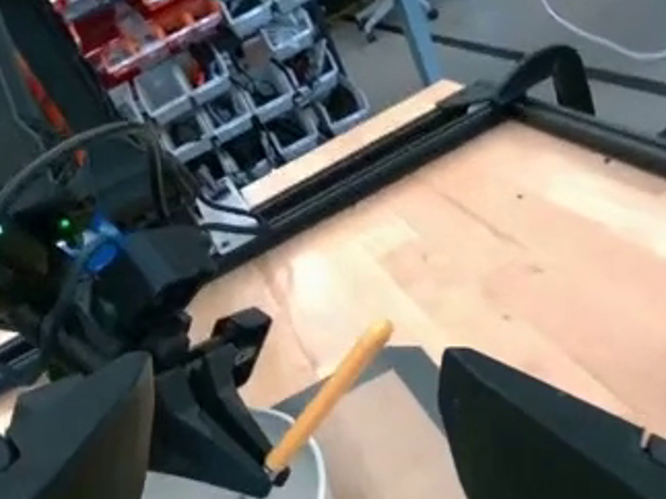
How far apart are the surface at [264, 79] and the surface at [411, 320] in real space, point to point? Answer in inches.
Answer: Close to 74.2 inches.
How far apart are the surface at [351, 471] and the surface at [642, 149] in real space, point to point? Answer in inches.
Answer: Close to 13.5 inches.
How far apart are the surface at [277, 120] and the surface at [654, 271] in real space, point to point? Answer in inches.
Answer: Close to 76.6 inches.
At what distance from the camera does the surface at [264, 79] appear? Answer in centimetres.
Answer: Looks like 227.0 centimetres.
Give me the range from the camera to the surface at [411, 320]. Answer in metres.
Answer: Depth: 0.518 metres.
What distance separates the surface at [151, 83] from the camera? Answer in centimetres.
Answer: Close to 216.9 centimetres.
